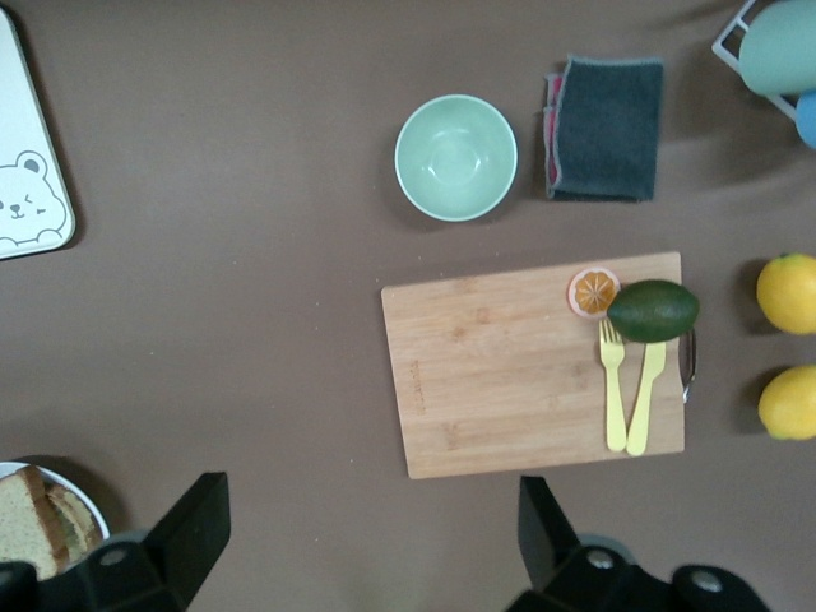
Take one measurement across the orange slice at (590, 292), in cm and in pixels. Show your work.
Real size ≈ 5.7 cm
Edges: (578, 314), (605, 268)
Apparent size = √((605 − 578)² + (314 − 268)²) = 53 px
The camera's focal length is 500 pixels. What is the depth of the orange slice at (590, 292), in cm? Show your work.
Depth = focal length × real size / apparent size = 500 × 5.7 / 53 = 53.8 cm
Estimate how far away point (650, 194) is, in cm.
51.0
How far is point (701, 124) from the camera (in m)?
0.511
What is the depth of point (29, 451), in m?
0.640
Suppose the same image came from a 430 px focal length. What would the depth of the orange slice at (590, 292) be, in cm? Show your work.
Depth = focal length × real size / apparent size = 430 × 5.7 / 53 = 46.2 cm
